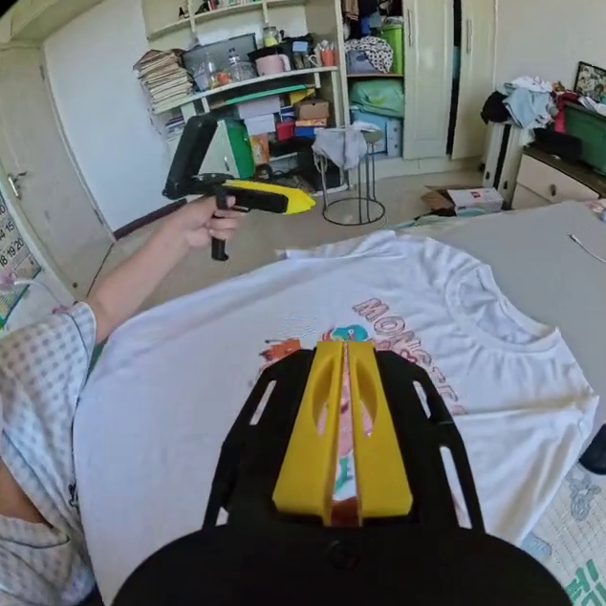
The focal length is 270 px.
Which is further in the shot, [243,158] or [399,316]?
[243,158]

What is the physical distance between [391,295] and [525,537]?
0.388 meters

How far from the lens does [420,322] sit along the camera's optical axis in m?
0.369

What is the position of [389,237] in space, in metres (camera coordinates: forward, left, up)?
(0.528, -0.173, 0.138)

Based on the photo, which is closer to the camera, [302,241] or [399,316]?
[399,316]

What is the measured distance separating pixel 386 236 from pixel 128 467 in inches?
23.72

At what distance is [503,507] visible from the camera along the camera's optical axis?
173mm

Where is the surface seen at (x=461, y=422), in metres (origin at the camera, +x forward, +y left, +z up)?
(0.253, -0.182, -0.136)

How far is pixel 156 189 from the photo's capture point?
7.381 ft

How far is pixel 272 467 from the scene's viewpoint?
0.062 meters

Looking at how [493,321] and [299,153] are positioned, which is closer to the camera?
[493,321]

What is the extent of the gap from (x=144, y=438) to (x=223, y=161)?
1.961 m

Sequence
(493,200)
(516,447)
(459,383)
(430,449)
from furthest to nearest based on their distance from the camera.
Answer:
(493,200)
(459,383)
(516,447)
(430,449)

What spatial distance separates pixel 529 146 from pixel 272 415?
193.6cm

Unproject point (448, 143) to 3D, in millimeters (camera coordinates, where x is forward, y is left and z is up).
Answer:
(1942, -1197, 1458)

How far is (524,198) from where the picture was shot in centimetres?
120.0

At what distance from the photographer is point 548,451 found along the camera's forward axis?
192mm

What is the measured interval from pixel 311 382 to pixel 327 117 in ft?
7.238

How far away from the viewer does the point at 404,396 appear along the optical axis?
0.259 feet

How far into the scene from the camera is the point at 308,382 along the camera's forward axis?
0.296 feet

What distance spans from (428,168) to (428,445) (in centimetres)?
261.1

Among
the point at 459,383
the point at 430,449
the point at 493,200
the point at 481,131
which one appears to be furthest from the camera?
the point at 481,131

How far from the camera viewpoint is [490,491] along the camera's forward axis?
0.620 feet
